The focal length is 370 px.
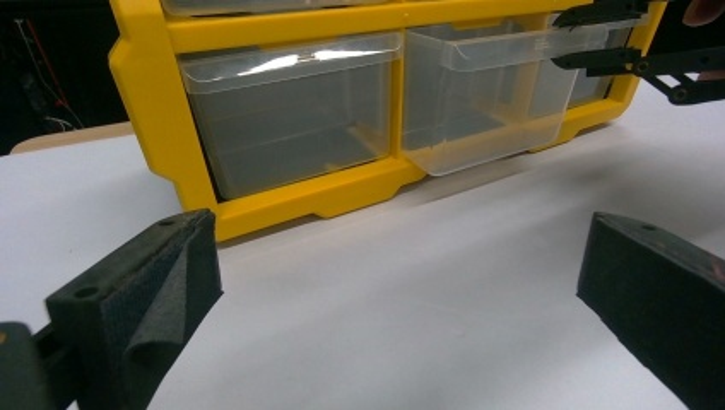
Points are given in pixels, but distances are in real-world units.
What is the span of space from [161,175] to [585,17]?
0.239 metres

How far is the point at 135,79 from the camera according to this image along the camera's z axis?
153mm

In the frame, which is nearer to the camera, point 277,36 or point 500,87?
point 277,36

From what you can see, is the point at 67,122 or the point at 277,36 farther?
the point at 67,122

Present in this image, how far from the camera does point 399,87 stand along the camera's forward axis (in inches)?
8.99

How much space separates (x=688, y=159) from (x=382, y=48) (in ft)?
0.922

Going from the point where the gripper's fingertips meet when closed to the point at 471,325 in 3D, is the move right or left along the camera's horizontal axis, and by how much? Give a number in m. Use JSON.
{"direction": "right", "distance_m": 0.041}

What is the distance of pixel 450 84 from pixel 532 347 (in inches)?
5.42

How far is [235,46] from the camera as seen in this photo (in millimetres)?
169

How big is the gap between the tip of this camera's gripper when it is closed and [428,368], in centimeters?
7.6

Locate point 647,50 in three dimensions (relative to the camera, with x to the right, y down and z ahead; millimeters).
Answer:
(246, -134, 319)

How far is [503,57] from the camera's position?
0.656 feet

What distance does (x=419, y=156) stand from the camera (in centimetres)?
24.2

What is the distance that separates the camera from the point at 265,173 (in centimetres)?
21.7

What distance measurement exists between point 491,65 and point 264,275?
16.7 centimetres

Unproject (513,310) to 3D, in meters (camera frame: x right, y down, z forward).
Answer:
(0.073, 0.051, 0.180)

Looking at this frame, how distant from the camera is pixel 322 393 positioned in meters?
0.146

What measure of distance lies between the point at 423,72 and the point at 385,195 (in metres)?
0.083

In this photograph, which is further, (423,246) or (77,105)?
(77,105)

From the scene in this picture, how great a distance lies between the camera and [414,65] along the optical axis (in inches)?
8.59

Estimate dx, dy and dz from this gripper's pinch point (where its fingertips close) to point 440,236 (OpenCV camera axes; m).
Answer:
(0.038, 0.012, 0.114)

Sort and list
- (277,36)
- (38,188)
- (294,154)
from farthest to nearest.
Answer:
(38,188)
(294,154)
(277,36)

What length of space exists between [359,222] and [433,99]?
3.44 inches

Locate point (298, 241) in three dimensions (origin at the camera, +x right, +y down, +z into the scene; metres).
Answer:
(-0.039, 0.022, 0.225)

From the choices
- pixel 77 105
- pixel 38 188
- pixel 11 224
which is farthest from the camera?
pixel 77 105

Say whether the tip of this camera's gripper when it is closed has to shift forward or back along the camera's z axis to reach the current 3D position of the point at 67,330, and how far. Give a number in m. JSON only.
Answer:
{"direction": "back", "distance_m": 0.056}

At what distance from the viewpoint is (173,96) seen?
6.40 inches
